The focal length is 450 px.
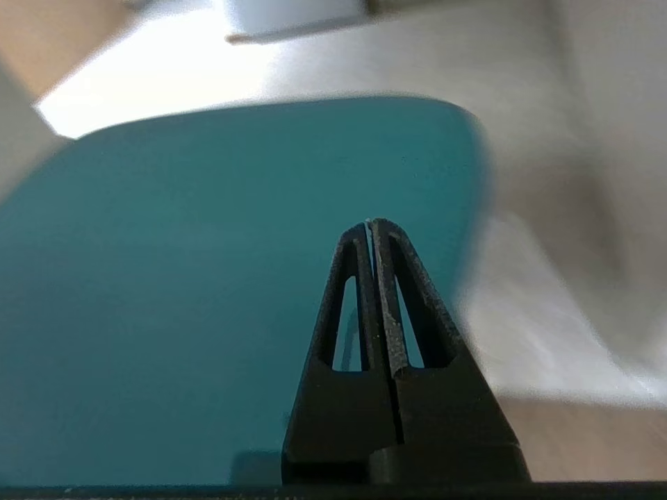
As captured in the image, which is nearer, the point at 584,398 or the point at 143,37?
the point at 584,398

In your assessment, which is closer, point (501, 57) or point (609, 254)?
point (609, 254)

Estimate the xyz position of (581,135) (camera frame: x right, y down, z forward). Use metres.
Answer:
(0.613, -0.283, 1.108)

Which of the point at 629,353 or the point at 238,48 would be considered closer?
the point at 629,353

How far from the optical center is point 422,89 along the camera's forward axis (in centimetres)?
145.6

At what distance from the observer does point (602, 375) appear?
72.6 centimetres

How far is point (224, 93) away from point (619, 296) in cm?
160.9

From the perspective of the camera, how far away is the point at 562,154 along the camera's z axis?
3.559ft

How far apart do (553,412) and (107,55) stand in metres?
2.961

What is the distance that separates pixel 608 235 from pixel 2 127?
148.9cm

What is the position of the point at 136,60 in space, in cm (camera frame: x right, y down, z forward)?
(-106.9, -102.7, 245.1)

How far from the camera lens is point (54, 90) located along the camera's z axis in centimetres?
244.8

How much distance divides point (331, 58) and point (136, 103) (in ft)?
3.039

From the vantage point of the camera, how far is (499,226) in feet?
3.263

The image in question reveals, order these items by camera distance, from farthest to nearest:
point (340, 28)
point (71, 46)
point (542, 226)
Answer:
point (71, 46) > point (340, 28) > point (542, 226)

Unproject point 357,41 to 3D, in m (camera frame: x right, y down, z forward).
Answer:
(0.097, -0.844, 1.827)

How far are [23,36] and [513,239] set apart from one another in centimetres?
258.7

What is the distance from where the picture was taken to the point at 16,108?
48.43 inches

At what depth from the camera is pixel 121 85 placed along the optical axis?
89.51 inches

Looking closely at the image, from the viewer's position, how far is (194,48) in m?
2.315

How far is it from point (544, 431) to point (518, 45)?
4.112ft

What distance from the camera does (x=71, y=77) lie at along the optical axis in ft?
8.357

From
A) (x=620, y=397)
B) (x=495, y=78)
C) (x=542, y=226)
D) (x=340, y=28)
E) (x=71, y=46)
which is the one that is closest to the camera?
(x=620, y=397)
